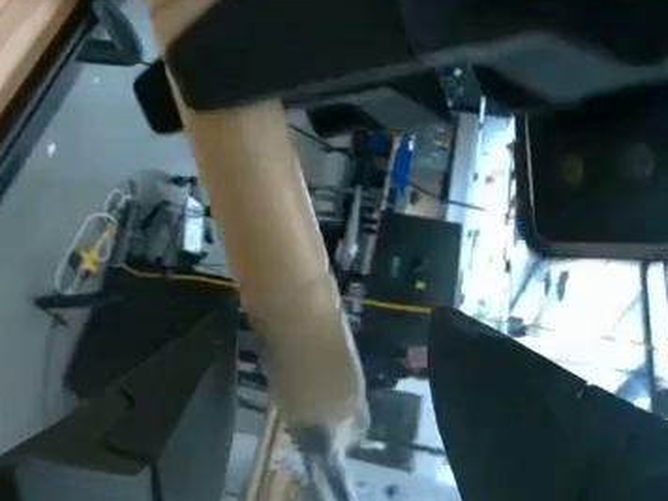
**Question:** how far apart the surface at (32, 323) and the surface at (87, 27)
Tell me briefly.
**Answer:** Best guess: 1.801 meters.

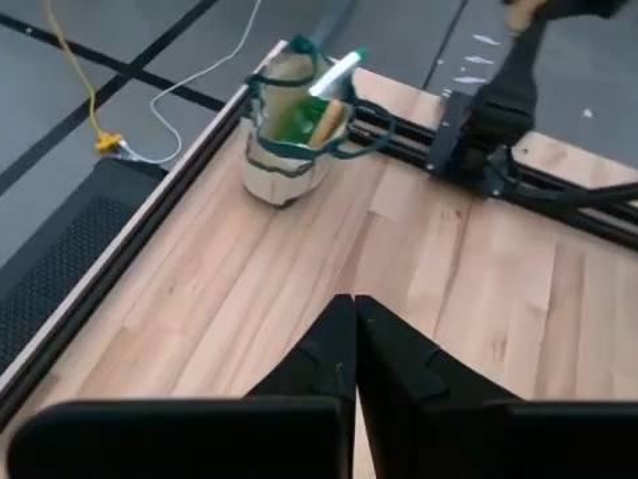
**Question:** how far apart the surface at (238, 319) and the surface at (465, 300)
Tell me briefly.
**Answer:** Best guess: 0.300 meters.

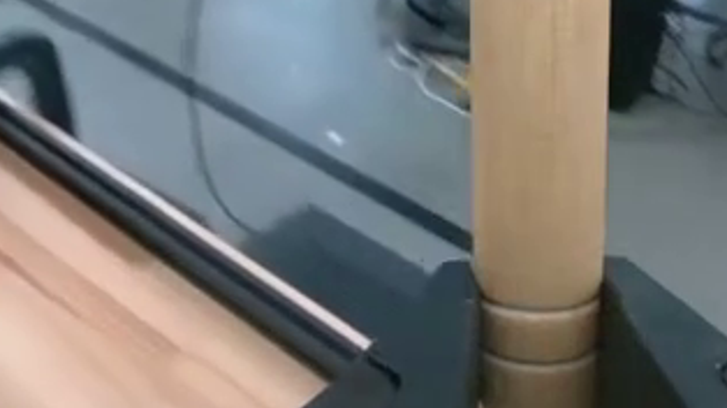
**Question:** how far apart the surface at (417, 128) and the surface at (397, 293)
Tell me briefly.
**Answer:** Best guess: 1.592 meters.

